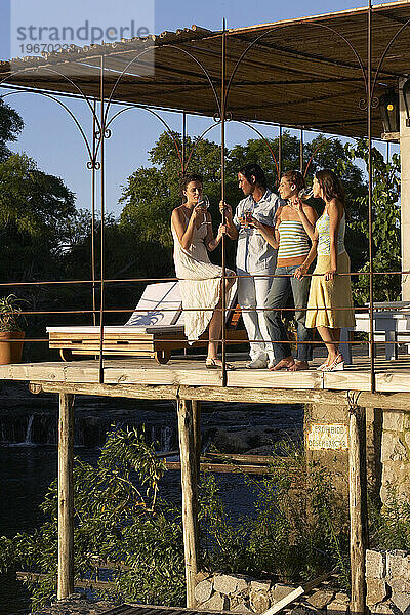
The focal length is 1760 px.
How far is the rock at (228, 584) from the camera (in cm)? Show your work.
Opposite edges: (213, 583), (248, 587)
Physical size ~ 33.1 cm
Apparent size = sqrt((248 - 213)**2 + (587 - 583)**2) = 35 px
Distance from the camera = focal length * physical size / apparent size = 1760 * 33.1 / 35 = 1664.5 cm
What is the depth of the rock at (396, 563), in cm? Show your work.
Opposite edges: (398, 550), (398, 577)
Physical size ~ 23.0 cm
Apparent size = 577 - 550 = 27 px
Distance from the camera = focal length * physical size / apparent size = 1760 * 23.0 / 27 = 1499.3 cm
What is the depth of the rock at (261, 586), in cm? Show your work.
Opposite edges: (250, 585), (270, 586)
Physical size ~ 18.5 cm
Apparent size = sqrt((270 - 250)**2 + (586 - 585)**2) = 20 px
Distance from the camera = focal length * physical size / apparent size = 1760 * 18.5 / 20 = 1628.0 cm
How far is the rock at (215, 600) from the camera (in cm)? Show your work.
Opposite edges: (197, 601), (229, 602)
Physical size ~ 30.8 cm
Apparent size = sqrt((229 - 197)**2 + (602 - 601)**2) = 32 px
Distance from the camera = focal length * physical size / apparent size = 1760 * 30.8 / 32 = 1694.0 cm
